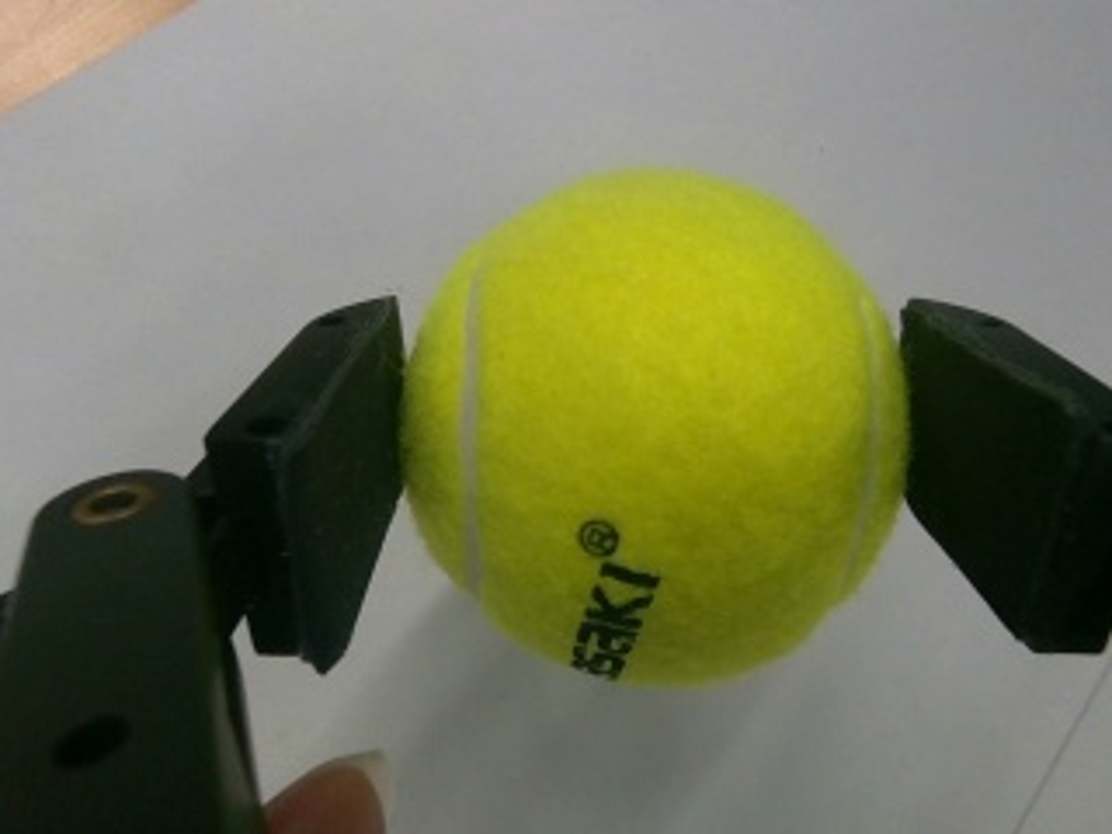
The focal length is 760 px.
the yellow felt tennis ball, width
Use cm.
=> 6.6
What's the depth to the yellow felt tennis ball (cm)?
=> 8.3
